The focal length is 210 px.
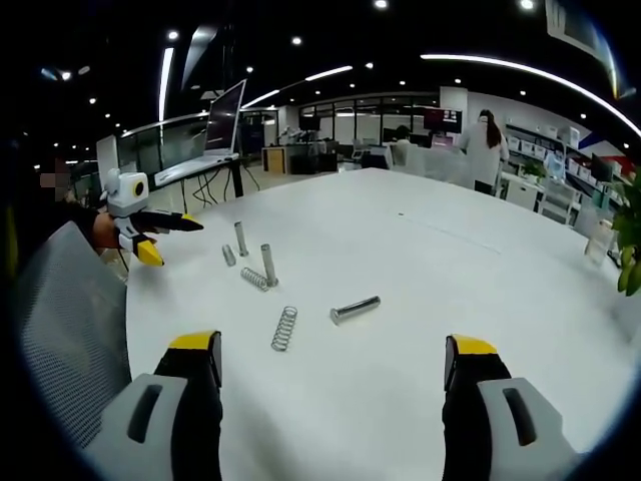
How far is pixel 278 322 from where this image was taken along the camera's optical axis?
21.6 centimetres

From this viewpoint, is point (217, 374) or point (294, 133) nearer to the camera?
point (217, 374)

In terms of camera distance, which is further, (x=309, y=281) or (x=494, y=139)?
(x=494, y=139)

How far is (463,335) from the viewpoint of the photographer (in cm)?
18.5

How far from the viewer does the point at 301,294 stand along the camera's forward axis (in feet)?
0.848

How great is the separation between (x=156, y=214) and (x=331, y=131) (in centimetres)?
662.6

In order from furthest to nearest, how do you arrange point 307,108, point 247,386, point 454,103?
point 307,108
point 454,103
point 247,386

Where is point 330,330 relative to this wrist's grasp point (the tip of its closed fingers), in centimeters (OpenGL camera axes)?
(-0.3, -2.7, -8.2)

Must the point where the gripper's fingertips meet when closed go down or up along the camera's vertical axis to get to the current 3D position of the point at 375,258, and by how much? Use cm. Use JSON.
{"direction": "up", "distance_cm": 4.1}

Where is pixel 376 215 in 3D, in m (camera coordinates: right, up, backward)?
(0.109, 0.067, -0.486)

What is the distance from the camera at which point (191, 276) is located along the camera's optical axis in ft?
0.931

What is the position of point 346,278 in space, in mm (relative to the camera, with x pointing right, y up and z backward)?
(23, -45, -285)

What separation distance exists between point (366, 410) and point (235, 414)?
107 millimetres

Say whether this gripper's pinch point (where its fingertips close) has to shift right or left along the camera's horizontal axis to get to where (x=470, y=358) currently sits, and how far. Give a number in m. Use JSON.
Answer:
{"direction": "right", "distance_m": 0.059}

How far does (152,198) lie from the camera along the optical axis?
3496 millimetres

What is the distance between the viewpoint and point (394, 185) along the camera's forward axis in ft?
2.538

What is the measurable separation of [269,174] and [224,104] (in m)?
4.790

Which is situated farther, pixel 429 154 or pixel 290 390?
pixel 429 154

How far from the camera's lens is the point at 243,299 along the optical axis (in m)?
0.247

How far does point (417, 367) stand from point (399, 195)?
574 mm

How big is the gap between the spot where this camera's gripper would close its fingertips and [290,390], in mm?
75

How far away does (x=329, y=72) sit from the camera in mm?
3919

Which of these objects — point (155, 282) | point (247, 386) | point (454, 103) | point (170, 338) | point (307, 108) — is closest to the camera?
point (247, 386)

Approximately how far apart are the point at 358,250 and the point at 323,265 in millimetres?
72

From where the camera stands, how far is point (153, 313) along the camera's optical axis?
0.206 m

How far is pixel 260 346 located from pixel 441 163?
1277 millimetres

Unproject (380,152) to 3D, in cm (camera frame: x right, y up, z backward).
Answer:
(114.4, 207.6, -438.5)
